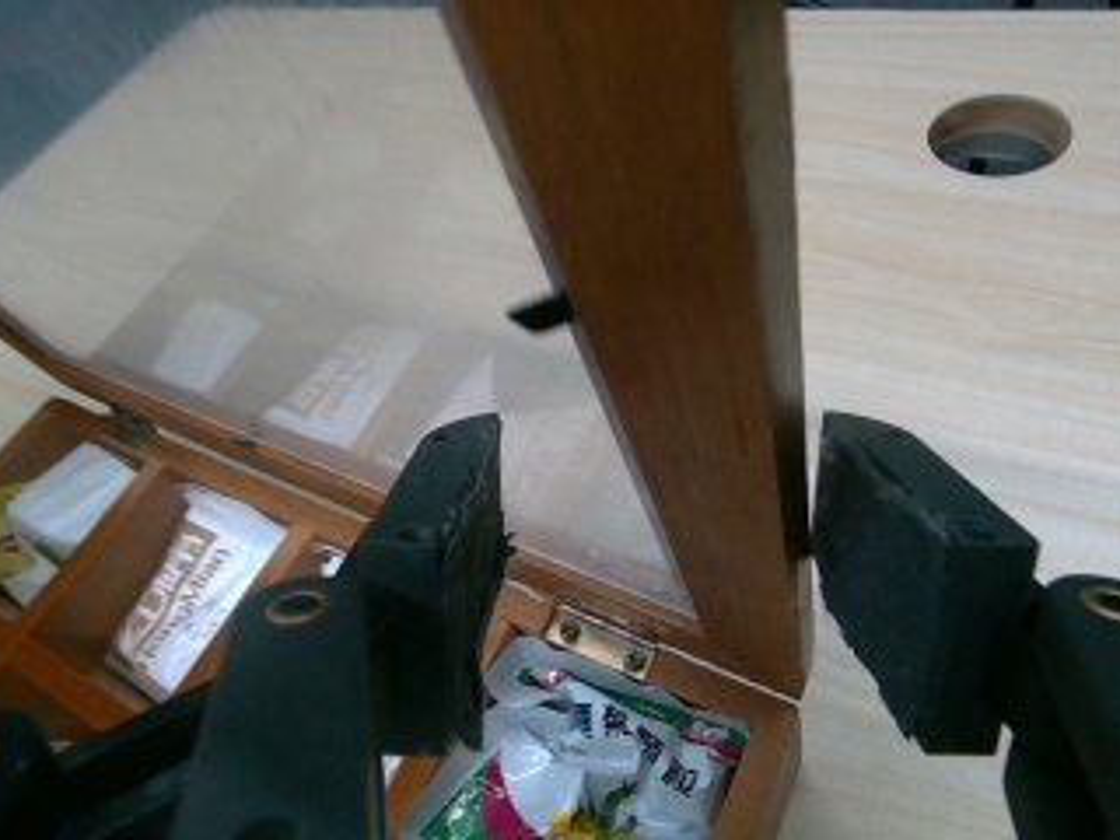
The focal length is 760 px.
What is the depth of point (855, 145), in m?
0.308
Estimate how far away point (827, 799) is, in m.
0.182
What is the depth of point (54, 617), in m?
0.206
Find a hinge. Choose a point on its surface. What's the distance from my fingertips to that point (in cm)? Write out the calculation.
Where the fingertips would meet: pixel (653, 463), depth ≈ 11.2 cm
Hinge: pixel (607, 638), depth ≈ 16.3 cm
Forward = object depth - fingertip depth = 16.3 - 11.2 = 5.1 cm
Right of the fingertips ≈ -0.6 cm
Down from the fingertips ≈ 4.0 cm
Straight-line distance = √(forward² + right² + down²) = √(5.1² + (-0.6)² + 4.0²) = 6.5 cm
